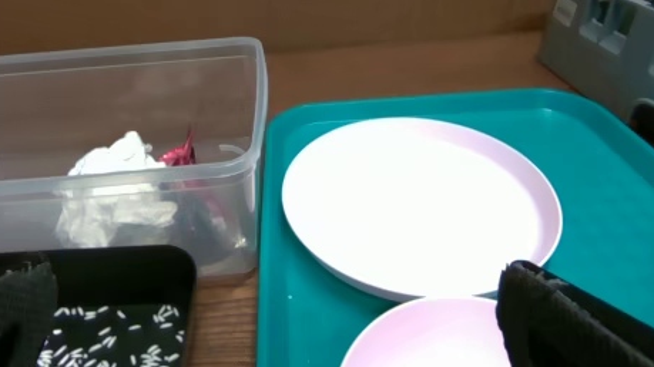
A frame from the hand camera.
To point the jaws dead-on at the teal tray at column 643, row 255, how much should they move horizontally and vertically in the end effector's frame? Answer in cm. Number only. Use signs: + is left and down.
(-23.0, 13.4)

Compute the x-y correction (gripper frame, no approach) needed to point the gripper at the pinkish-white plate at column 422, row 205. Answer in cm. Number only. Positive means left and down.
(-10.5, 13.5)

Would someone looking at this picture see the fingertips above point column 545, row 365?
Yes

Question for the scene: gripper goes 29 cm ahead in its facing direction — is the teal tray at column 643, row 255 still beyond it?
No

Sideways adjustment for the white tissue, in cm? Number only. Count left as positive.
9.6

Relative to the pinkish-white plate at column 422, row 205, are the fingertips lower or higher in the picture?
Lower

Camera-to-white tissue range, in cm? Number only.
25.2

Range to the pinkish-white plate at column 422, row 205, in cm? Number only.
33.7

